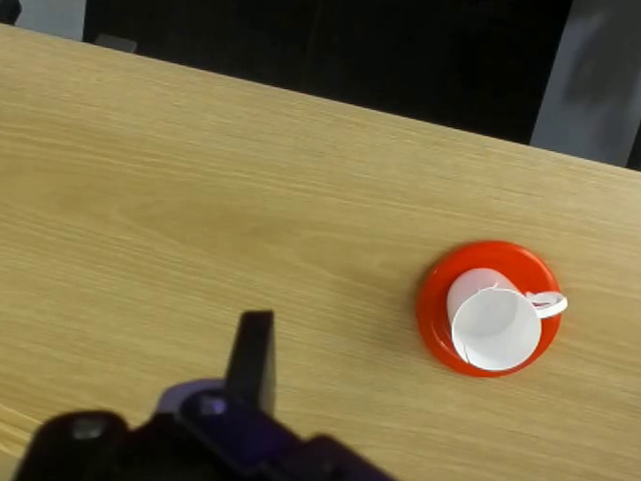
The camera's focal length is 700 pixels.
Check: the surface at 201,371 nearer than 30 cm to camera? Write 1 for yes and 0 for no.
0
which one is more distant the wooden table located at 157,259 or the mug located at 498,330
The wooden table.
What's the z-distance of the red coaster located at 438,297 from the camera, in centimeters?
66.1 cm.
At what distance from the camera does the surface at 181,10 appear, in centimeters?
133.7 cm.
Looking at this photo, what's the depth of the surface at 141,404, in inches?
28.2 in.
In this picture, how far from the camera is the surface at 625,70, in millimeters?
899 mm.
